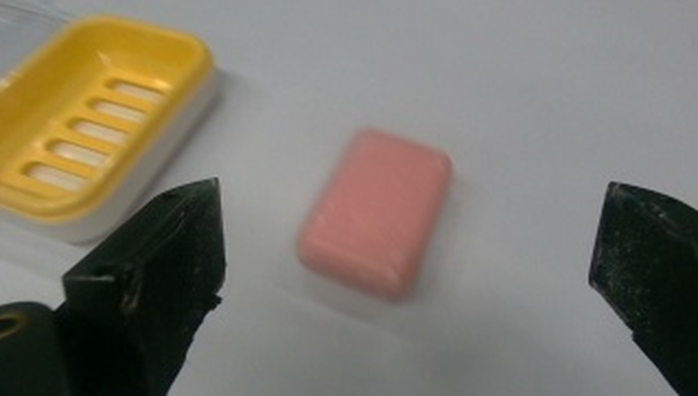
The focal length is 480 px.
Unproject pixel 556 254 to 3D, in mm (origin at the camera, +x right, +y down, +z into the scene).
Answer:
(102, 28, 231)

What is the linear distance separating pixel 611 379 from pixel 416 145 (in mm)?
133

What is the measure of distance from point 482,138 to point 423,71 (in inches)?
2.61

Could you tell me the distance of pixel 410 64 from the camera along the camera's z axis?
1.026ft

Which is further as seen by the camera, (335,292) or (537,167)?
(537,167)

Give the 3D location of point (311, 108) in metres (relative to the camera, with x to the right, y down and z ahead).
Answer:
(-0.022, -0.055, 0.290)

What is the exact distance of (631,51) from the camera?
32.2 cm

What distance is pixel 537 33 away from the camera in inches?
13.07

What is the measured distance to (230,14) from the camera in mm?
346

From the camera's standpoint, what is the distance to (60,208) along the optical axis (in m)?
0.207

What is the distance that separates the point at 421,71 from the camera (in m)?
0.309

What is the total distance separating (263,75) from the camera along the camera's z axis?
30.7cm

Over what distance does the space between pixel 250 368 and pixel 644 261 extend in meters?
0.164

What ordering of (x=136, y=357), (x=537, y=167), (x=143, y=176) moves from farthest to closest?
(x=537, y=167)
(x=143, y=176)
(x=136, y=357)

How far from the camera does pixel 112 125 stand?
27.0 cm

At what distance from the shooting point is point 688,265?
0.070 meters

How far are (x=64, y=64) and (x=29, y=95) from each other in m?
0.028

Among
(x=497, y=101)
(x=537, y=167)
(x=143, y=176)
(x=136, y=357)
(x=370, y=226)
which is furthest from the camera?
(x=497, y=101)

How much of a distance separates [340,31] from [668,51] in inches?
9.05

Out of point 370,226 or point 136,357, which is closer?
point 136,357

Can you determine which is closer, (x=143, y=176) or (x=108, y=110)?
(x=143, y=176)

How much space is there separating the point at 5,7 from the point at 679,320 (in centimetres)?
44.2

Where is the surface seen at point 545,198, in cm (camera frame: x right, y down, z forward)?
(10.5, 0.0, 25.1)
